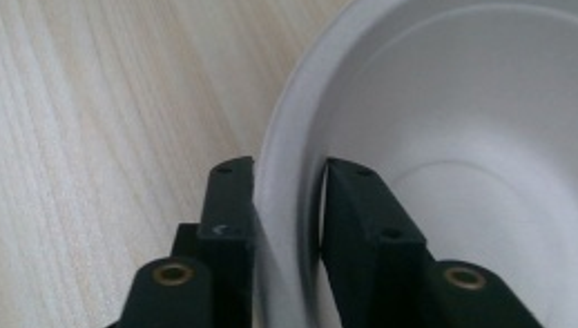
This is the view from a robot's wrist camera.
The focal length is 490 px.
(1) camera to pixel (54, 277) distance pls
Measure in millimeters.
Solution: 125 mm.
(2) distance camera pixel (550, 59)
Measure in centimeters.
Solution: 11.5 cm.
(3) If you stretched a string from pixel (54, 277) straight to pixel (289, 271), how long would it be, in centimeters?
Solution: 7.9 cm.
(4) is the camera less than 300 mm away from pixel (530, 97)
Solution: Yes.
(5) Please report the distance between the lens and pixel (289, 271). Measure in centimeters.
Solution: 7.8 cm.
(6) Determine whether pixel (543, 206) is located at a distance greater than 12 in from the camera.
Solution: No.
